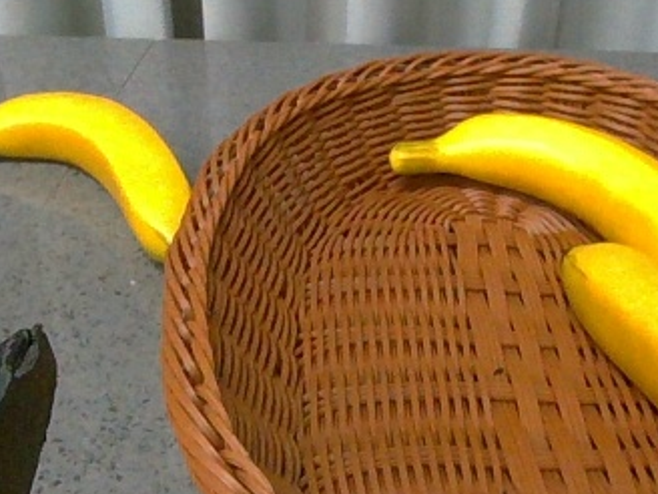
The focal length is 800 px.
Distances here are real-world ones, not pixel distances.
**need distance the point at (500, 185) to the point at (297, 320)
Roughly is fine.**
~0.14 m

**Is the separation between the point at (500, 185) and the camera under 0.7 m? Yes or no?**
Yes

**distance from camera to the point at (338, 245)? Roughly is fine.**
~0.38 m

